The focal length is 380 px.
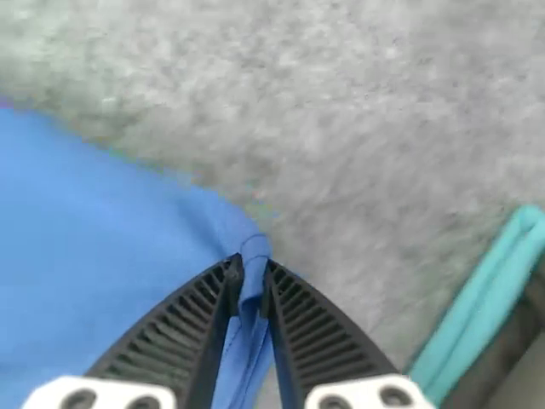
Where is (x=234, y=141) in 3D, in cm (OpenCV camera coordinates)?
(-2.0, -2.8, 16.9)

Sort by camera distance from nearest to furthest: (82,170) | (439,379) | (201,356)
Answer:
(201,356) < (82,170) < (439,379)

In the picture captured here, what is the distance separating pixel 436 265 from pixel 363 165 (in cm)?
5.9

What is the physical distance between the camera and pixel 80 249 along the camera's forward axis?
0.498 ft

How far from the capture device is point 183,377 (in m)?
0.08

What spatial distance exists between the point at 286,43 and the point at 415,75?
0.06 m

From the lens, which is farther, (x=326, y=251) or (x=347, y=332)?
(x=326, y=251)

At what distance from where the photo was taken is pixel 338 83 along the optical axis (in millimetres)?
171

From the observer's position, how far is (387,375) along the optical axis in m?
0.08

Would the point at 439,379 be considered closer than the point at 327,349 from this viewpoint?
No

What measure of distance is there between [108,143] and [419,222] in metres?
0.14

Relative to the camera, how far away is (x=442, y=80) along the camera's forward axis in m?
0.17

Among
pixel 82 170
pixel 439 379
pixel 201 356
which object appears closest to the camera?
pixel 201 356

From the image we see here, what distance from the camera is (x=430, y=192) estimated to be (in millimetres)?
179

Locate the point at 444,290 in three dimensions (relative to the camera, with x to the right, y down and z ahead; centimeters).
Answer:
(7.8, 4.1, 18.4)

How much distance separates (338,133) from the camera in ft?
0.57

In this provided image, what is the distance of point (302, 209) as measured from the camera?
174mm

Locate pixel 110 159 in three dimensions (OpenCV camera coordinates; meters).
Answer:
(-0.066, -0.018, 0.149)

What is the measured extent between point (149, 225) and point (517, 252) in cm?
15.9

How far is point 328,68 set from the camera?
170mm

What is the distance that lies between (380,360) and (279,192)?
97 mm

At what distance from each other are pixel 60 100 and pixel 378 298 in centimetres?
16.5
